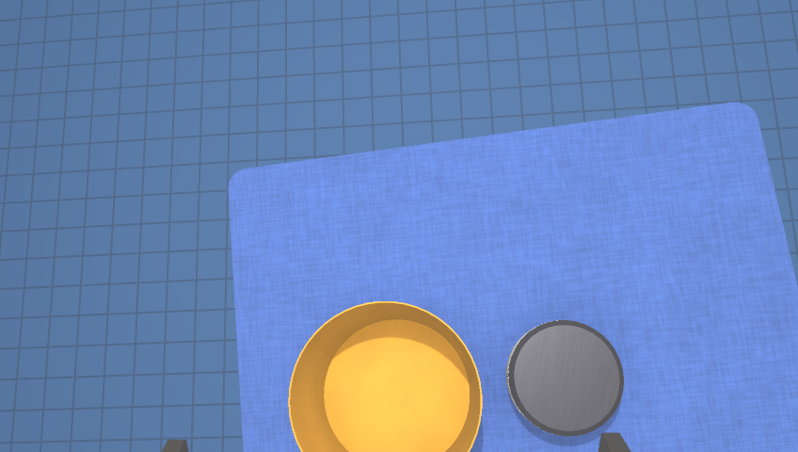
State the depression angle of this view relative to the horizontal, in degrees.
77°.
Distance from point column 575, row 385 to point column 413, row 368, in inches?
5in.
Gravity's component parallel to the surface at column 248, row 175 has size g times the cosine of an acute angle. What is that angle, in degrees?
90°.
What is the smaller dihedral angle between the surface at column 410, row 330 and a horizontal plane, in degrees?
0°.
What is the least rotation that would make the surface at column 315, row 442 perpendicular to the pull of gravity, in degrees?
86°.
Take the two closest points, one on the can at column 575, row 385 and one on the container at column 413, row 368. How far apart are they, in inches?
1in.
